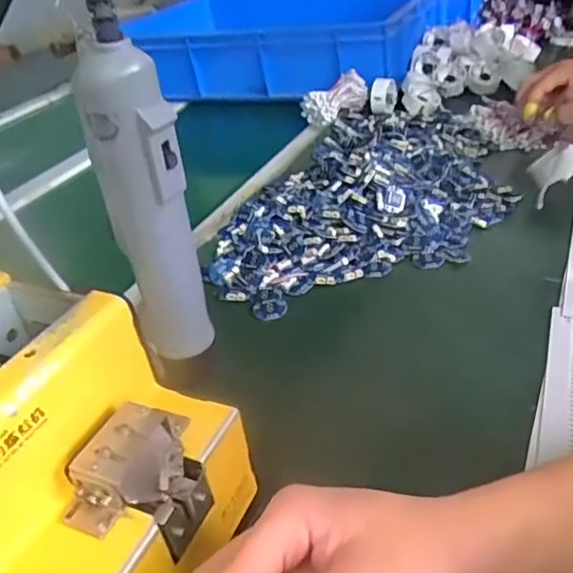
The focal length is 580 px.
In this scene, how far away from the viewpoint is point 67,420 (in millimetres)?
287

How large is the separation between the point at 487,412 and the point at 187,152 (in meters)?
0.964

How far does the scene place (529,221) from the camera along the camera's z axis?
1.935 feet

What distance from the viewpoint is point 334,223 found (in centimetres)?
60.3

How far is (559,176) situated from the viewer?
1.977 ft

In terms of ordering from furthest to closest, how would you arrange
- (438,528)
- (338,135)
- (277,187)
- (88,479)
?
(338,135) > (277,187) > (88,479) > (438,528)

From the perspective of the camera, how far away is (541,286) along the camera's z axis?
505 mm

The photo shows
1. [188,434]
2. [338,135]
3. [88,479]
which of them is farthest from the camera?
[338,135]

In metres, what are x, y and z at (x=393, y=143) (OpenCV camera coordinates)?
(0.134, -0.178, 0.718)

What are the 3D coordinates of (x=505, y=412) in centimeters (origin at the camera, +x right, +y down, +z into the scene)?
(15.4, 8.9, 40.1)

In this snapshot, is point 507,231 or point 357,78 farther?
point 357,78

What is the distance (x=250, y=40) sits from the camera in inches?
37.70

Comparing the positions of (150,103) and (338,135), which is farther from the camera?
(338,135)

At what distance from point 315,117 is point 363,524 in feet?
2.383

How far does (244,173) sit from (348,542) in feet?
3.592

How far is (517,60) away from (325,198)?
0.541 meters

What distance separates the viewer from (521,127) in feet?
2.542

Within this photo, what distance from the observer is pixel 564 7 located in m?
1.316

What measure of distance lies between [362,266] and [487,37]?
68.8cm

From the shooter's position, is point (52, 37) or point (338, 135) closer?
point (338, 135)

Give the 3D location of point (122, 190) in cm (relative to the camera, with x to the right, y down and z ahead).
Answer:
(-7.5, -4.4, 27.5)

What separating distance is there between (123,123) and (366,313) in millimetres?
307

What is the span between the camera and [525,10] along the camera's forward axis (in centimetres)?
122.3
